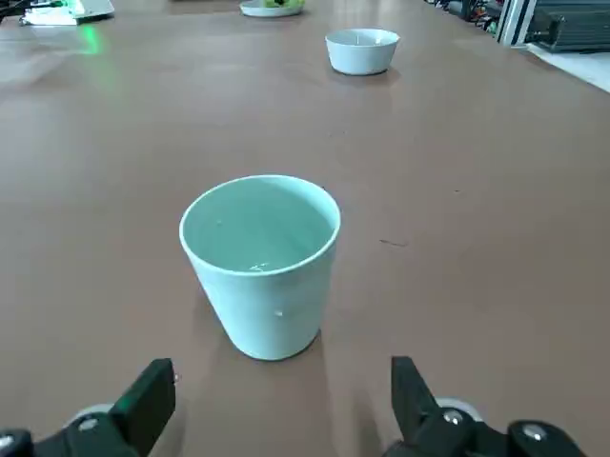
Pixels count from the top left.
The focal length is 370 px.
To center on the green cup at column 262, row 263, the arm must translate left.
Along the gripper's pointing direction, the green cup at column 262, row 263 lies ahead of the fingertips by 8.8 cm.
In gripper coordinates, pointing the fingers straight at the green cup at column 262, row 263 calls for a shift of 2.0 cm to the left and 2.3 cm up.
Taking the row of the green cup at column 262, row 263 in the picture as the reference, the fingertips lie below it.
